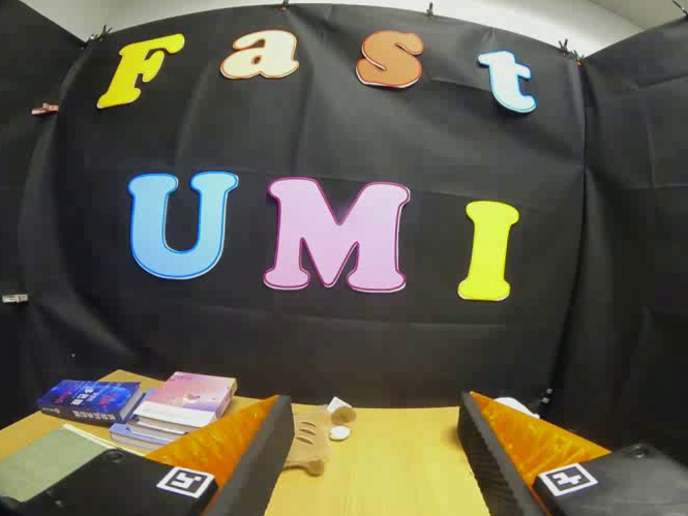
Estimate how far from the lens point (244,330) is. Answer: 33.8 in
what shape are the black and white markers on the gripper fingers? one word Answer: square
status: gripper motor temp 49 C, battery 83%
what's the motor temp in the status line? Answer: 49 C
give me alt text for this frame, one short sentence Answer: A two-fingered gripper faces a tabletop with books and other items in front of a black cloth backdrop.
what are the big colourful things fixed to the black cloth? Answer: cutout letters
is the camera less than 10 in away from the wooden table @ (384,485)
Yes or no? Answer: no
